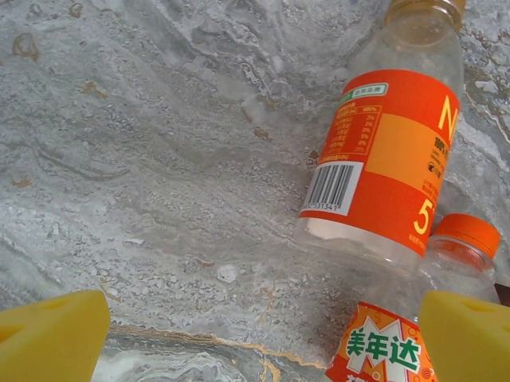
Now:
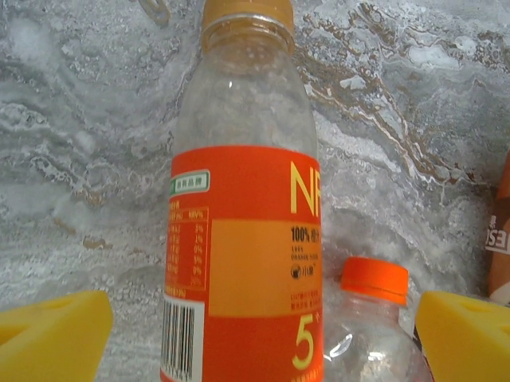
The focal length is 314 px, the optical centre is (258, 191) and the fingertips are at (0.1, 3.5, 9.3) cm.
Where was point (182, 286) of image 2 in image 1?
[346, 152]
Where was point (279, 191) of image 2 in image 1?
[434, 110]
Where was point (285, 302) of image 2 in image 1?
[420, 181]
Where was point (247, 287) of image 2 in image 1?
[397, 160]
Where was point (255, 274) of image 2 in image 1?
[405, 154]
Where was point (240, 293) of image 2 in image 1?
[391, 162]
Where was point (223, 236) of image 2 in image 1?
[389, 124]
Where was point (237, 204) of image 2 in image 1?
[404, 108]
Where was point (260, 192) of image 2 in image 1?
[422, 105]
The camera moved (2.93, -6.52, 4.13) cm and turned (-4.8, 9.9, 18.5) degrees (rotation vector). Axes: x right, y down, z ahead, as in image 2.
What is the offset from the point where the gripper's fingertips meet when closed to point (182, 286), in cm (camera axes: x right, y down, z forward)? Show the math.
In image 1: (346, 152)
Lens distortion: small
Corrected for the turn = (346, 152) rotated by (4.8, -9.9, -18.5) degrees = (271, 110)
Disparity in y = 110 − 286 = -176 px
Pixels from centre = 110 − 191 = -81 px
Depth = (focal length × move down − pixels from centre × move ahead) ÷ disparity = (314 × (-6.52) − (-81) × 4.13) ÷ (-176) = (-2047.28 − (-334.53)) ÷ (-176) = -1712.75 ÷ (-176) = 9.7 cm
Right of the camera = (x − centre x) × depth ÷ focal length = (182 − 258) × 9.7 ÷ 314 = -2.3 cm
Down from the camera = (y − centre y) × depth ÷ focal length = (286 − 191) × 9.7 ÷ 314 = 2.9 cm
From the fingertips = (right, down, depth) − fingertips = (-2.3, 2.9, 9.7) − (0.1, 3.5, 9.3) = (-2.4, -0.6, 0.4) cm
Is that point where the fingertips would close? maybe
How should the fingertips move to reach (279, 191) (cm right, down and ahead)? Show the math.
In image 1: (434, 110)
Lens distortion: small
Corrected for the turn = (434, 110) rotated by (4.8, -9.9, -18.5) degrees = (337, 47)
Disparity in y = 47 − 191 = -144 px
Pixels from centre = 47 − 191 = -144 px
Depth = (focal length × move down − pixels from centre × move ahead) ÷ disparity = (314 × (-6.52) − (-144) × 4.13) ÷ (-144) = (-2047.28 − (-594.72)) ÷ (-144) = -1452.56 ÷ (-144) = 10.1 cm
Right of the camera = (x − centre x) × depth ÷ focal length = (279 − 258) × 10.1 ÷ 314 = 0.7 cm
Down from the camera = (y − centre y) × depth ÷ focal length = (191 − 191) × 10.1 ÷ 314 = 0.0 cm
From the fingertips = (right, down, depth) − fingertips = (0.7, 0.0, 10.1) − (0.1, 3.5, 9.3) = (0.6, -3.5, 0.8) cm
Is that point where the fingertips would close? no
